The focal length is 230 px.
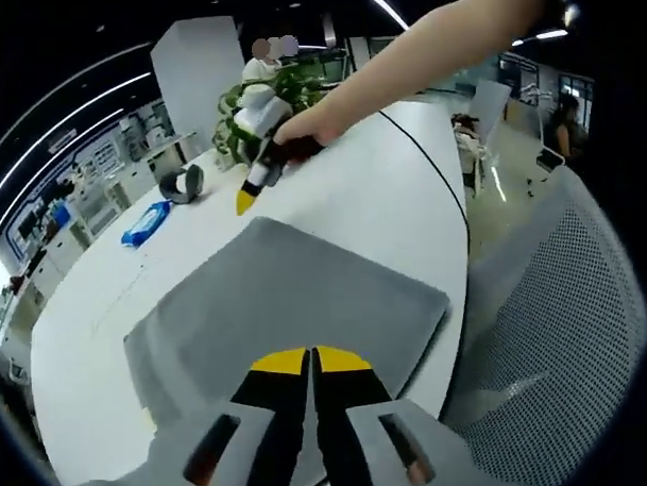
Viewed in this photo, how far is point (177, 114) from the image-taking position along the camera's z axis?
262.9cm

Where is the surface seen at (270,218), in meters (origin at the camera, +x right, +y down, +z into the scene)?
(-0.103, -0.048, 0.428)

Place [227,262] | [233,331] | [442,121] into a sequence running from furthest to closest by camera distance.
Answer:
[442,121] → [227,262] → [233,331]

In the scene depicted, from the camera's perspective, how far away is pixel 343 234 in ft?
1.177

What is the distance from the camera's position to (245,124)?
0.873 ft

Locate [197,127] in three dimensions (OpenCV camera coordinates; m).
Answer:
(-1.894, -1.754, 2.668)

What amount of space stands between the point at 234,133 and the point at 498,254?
2.284ft

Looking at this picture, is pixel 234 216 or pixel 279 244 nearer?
pixel 279 244

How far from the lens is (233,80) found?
2600 millimetres

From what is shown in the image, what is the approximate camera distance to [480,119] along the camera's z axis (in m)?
0.858

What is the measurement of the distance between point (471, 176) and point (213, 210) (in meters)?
1.110

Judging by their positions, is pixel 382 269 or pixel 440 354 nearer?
pixel 440 354

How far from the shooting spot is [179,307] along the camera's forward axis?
29.1 centimetres

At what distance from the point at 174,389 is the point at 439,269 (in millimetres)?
386

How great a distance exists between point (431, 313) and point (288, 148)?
0.279 meters

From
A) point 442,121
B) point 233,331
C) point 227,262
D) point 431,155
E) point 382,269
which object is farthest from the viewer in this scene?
point 442,121

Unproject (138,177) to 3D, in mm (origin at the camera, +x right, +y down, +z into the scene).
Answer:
(-2099, -759, 1831)

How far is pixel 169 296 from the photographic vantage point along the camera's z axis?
1.019 ft

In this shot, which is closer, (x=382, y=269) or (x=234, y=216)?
(x=382, y=269)

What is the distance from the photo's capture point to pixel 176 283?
333mm

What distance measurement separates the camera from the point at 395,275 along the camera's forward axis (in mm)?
283

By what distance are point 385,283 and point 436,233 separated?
0.433ft

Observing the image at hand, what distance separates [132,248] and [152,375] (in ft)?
1.410
